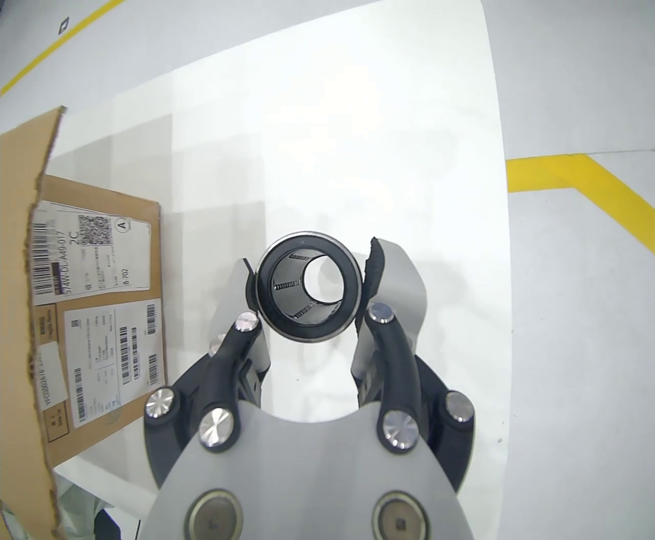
point (219, 239) range from camera = 253 mm
lens-to-point (81, 289) distance = 195 mm
depth at point (543, 120) = 657 mm
measured depth of point (92, 130) = 326 mm
depth to point (187, 439) = 64 mm
depth order point (571, 415) vs point (491, 132) - farther = Point (571, 415)
